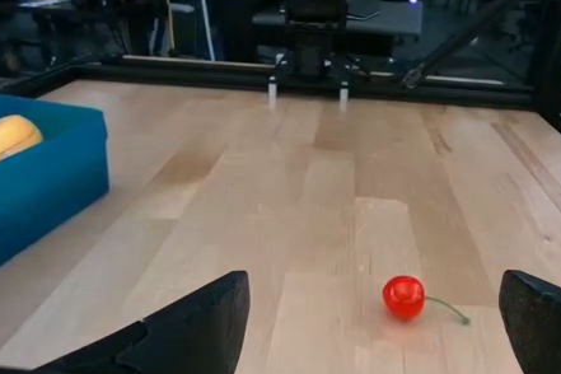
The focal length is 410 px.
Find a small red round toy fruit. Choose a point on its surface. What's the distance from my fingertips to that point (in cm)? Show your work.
Where the fingertips would meet: at (367, 294), depth ≈ 11.0 cm
Small red round toy fruit: at (403, 293), depth ≈ 24.2 cm
Forward = object depth - fingertip depth = 24.2 - 11.0 = 13.2 cm
Right of the fingertips ≈ 3.4 cm
Down from the fingertips ≈ 2.2 cm
Straight-line distance = sqrt(forward^2 + right^2 + down^2) = sqrt(13.2^2 + 3.4^2 + 2.2^2) = 13.8 cm
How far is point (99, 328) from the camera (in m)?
0.23
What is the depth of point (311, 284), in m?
0.27
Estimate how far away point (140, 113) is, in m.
0.52
